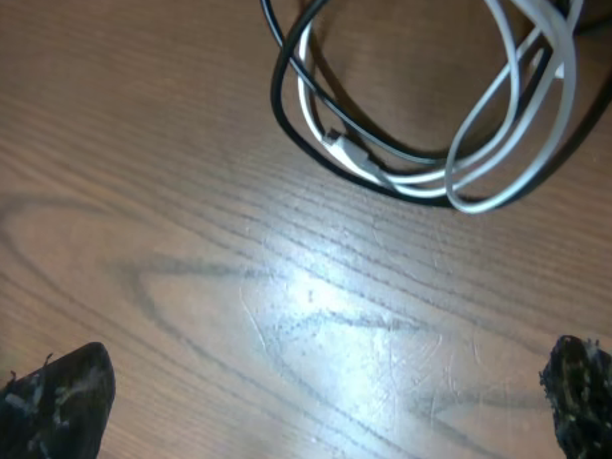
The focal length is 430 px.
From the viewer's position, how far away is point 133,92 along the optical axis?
0.241 meters

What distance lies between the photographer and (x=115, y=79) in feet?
0.797

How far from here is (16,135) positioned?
10.77 inches

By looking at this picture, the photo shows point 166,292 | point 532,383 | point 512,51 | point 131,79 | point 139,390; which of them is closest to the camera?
point 512,51

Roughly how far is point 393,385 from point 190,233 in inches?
5.56

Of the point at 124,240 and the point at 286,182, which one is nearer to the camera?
the point at 286,182

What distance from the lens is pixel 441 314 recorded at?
21.6cm

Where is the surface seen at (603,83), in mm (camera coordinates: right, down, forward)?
(123, -60, 172)

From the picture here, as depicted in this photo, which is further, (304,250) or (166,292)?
(166,292)

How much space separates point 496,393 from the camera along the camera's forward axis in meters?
0.216

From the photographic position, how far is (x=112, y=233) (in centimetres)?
26.8

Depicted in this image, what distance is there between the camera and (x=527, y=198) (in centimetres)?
19.1

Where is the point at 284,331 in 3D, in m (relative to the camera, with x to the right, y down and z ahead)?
(-0.012, 0.058, 0.246)

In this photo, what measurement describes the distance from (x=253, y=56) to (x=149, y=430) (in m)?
0.252

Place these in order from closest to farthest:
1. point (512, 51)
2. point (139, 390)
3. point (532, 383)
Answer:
point (512, 51), point (532, 383), point (139, 390)

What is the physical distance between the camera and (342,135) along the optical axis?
20.9cm

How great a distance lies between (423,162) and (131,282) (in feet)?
0.624

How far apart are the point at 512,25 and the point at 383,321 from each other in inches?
5.90

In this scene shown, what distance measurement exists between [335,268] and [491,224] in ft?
0.262

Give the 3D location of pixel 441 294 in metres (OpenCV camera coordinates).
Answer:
(0.068, 0.033, 0.213)

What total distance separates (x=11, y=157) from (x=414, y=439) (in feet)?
0.983

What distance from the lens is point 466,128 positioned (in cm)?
19.0

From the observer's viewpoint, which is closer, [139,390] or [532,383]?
[532,383]
